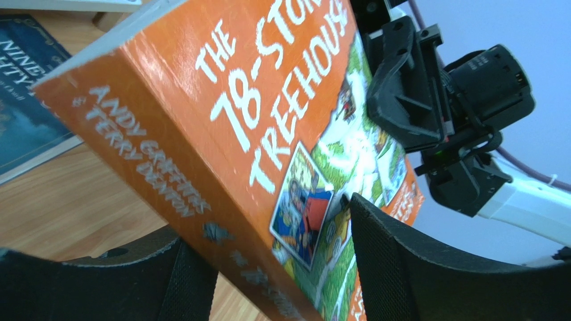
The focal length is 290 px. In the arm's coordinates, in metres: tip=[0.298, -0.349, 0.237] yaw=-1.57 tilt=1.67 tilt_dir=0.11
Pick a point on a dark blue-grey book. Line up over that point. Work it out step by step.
Dark blue-grey book: at (36, 137)
Where the gripper would land: (288, 200)
Offset right in the image ≈ -0.124 m
Offset up in the image ≈ 0.103 m
Image right, in the arm's axes = (cos(yaw), sin(yaw)) = (cos(-1.57), sin(-1.57)) = (0.001, -1.000)
Image up, in the arm's axes = (-sin(yaw), cos(yaw)) = (1.000, 0.001)
Move = offset right * image right + offset up * image up = -0.124 * (0.001, -1.000) + 0.103 * (1.000, 0.001) = (0.103, 0.124) m
Goal = tip + move = (0.298, -0.349) + (0.103, 0.124) = (0.401, -0.225) m
Distance to move = sqrt(0.103^2 + 0.124^2) = 0.161 m
Lined up before moving (within 0.02 m)? 0.161 >= 0.02, so no
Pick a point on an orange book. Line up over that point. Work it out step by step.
Orange book: at (211, 96)
Where the gripper would land: (288, 200)
Offset right in the image ≈ -0.069 m
Offset up in the image ≈ -0.030 m (measured parallel to the ground, though from here the point appears above the landing spot)
Image right, in the arm's axes = (cos(yaw), sin(yaw)) = (cos(-1.57), sin(-1.57)) = (0.001, -1.000)
Image up, in the arm's axes = (-sin(yaw), cos(yaw)) = (1.000, 0.001)
Move = offset right * image right + offset up * image up = -0.069 * (0.001, -1.000) + (-0.030) * (1.000, 0.001) = (-0.030, 0.069) m
Goal = tip + move = (0.298, -0.349) + (-0.030, 0.069) = (0.268, -0.280) m
Distance to move = sqrt((-0.030)^2 + 0.069^2) = 0.075 m
Lined up before moving (within 0.02 m)? 0.075 >= 0.02, so no
